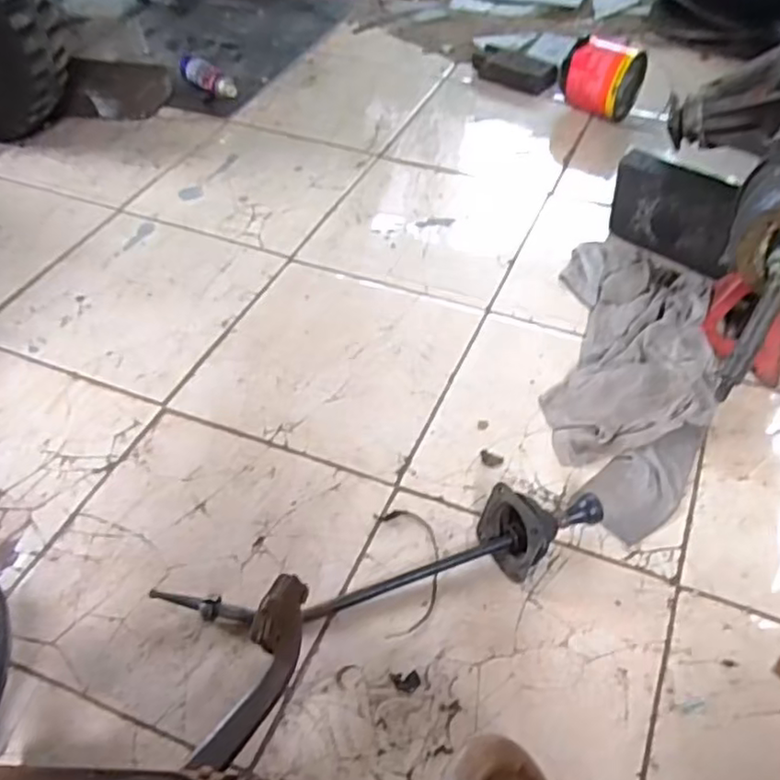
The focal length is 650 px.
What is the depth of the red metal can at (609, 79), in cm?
145.1
